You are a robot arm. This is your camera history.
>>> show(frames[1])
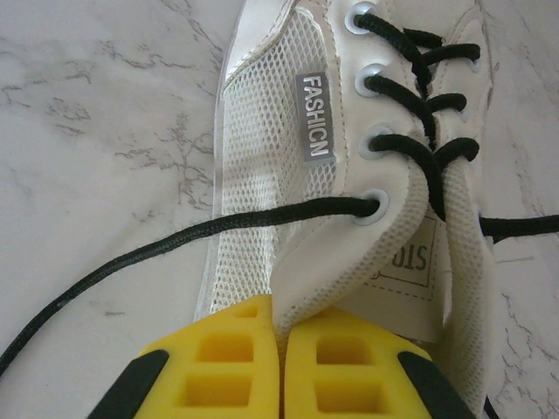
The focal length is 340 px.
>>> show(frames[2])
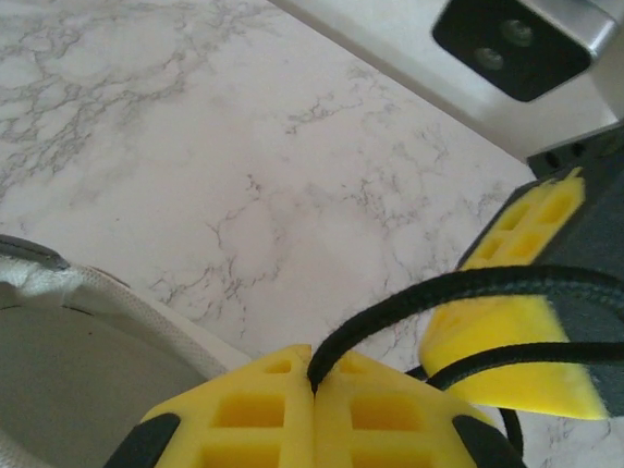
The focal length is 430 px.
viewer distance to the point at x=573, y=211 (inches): 3.9
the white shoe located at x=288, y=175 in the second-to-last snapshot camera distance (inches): 4.4
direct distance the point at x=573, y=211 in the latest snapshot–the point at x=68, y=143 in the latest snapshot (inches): 9.4
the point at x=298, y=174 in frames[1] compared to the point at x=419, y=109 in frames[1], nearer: point at x=419, y=109 in frames[1]
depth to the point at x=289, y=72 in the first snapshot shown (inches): 4.4
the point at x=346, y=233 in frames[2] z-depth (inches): 10.9
